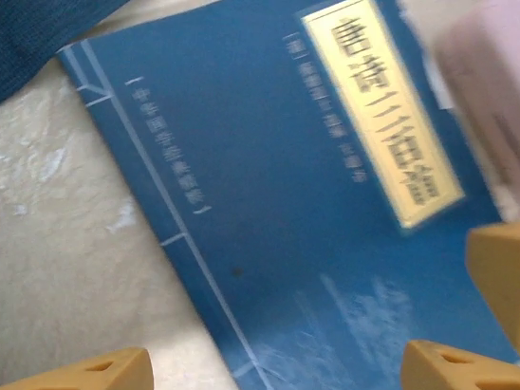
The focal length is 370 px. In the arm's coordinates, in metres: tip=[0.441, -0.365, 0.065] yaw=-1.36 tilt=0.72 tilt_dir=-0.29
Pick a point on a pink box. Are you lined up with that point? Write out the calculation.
Pink box: at (507, 57)
Going straight down, the gripper lands at: (236, 342)
Error right in the image ≈ 0.116 m
Error up in the image ≈ 0.119 m
Image right, in the arm's axes = (cos(yaw), sin(yaw)) = (cos(-1.36), sin(-1.36)) = (0.209, -0.978)
Image up, in the arm's axes = (-sin(yaw), cos(yaw)) = (0.978, 0.209)
Move = error right · image right + error up · image up = 0.116 · (0.209, -0.978) + 0.119 · (0.978, 0.209) = (0.141, -0.089) m
New position = tip + move = (0.441, -0.365) + (0.141, -0.089) = (0.582, -0.454) m
Distance to move = √(0.141² + (-0.089)²) = 0.167 m
Lined up (within 0.02 m)? 0.167 ≥ 0.02, so no
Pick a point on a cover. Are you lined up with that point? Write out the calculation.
Cover: at (306, 187)
Going straight down, the gripper lands at: (236, 342)
Error right in the image ≈ 0.024 m
Error up in the image ≈ 0.054 m
Image right, in the arm's axes = (cos(yaw), sin(yaw)) = (cos(-1.36), sin(-1.36)) = (0.209, -0.978)
Image up, in the arm's axes = (-sin(yaw), cos(yaw)) = (0.978, 0.209)
Move = error right · image right + error up · image up = 0.024 · (0.209, -0.978) + 0.054 · (0.978, 0.209) = (0.058, -0.012) m
New position = tip + move = (0.441, -0.365) + (0.058, -0.012) = (0.499, -0.377) m
Distance to move = √(0.058² + (-0.012)²) = 0.059 m
Lined up (within 0.02 m)? 0.059 ≥ 0.02, so no
